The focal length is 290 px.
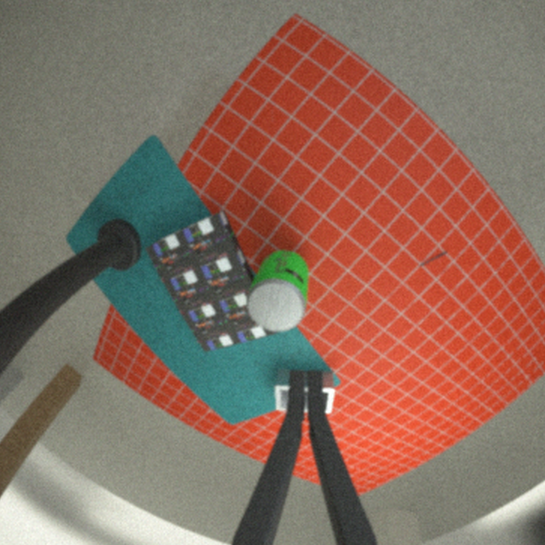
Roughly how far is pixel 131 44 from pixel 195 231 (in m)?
1.12

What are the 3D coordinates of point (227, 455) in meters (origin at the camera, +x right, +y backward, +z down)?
(-0.354, -1.813, 1.307)

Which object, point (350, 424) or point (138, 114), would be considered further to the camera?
point (138, 114)

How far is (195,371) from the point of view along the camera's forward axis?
0.57m

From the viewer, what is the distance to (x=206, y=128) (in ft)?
1.25

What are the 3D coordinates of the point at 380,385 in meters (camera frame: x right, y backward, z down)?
(0.208, -0.519, 0.223)

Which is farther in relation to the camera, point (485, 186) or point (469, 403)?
point (469, 403)

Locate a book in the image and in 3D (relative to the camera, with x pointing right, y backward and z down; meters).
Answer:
(209,281), at (-0.098, -0.450, 0.014)

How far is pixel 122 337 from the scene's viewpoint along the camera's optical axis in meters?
0.57

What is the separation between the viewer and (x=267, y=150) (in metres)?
0.38

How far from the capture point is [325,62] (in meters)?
0.32

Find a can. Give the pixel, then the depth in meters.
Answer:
(280, 292), 0.342 meters

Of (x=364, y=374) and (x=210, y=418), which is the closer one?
(x=364, y=374)

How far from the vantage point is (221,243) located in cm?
42.2

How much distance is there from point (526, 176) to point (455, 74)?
518 mm

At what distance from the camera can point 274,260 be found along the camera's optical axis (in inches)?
15.69

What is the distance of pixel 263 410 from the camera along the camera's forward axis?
1.928 feet

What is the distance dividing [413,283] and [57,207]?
1.60 metres

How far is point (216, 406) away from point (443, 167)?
2.085 feet
